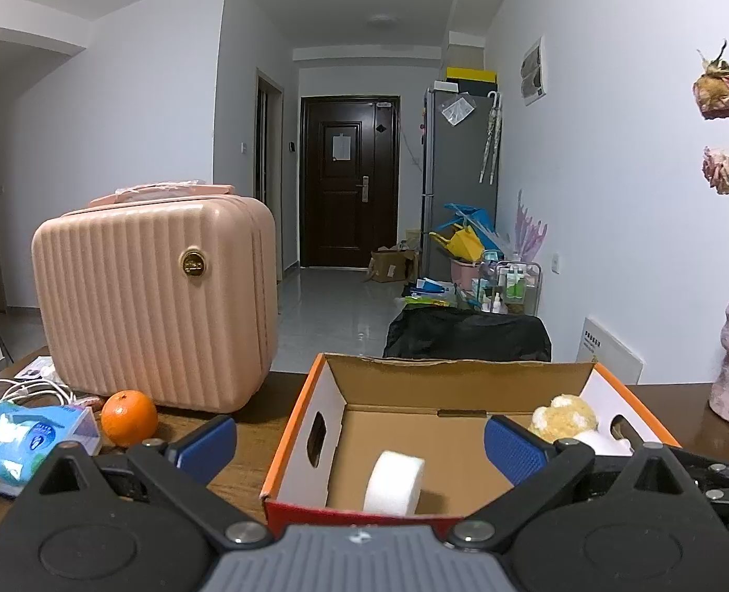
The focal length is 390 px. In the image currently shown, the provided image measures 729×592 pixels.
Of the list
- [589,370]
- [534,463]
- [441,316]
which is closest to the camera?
[534,463]

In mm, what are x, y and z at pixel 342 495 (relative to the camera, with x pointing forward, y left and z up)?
(301, 19, -169)

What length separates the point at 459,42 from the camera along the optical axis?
2.970m

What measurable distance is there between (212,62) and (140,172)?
0.947 m

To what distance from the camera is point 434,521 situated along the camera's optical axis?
19.3 cm

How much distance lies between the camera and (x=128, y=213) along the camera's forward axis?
0.336 metres

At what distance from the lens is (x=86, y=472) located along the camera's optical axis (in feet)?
0.214

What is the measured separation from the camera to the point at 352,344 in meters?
2.575

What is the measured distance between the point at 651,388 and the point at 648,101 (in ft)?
3.039

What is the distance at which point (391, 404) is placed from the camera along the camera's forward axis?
42.8 centimetres

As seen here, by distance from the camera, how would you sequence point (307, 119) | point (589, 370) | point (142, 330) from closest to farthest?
point (142, 330) → point (589, 370) → point (307, 119)

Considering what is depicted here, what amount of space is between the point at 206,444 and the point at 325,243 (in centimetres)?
473.2

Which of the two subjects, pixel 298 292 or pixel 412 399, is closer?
pixel 412 399

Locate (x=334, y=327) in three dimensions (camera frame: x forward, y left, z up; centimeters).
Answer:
(286.3, 22.2, -23.1)

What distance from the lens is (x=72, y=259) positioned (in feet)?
1.140

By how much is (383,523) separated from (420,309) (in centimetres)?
99.5

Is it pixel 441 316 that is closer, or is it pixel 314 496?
pixel 314 496

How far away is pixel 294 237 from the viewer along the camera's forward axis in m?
4.640

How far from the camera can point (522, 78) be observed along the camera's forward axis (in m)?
2.003

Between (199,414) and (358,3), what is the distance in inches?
142.23

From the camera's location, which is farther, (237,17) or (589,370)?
(237,17)

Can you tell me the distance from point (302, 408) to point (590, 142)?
60.28 inches

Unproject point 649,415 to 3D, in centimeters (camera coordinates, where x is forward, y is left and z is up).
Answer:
(28.2, -26.9, -10.6)
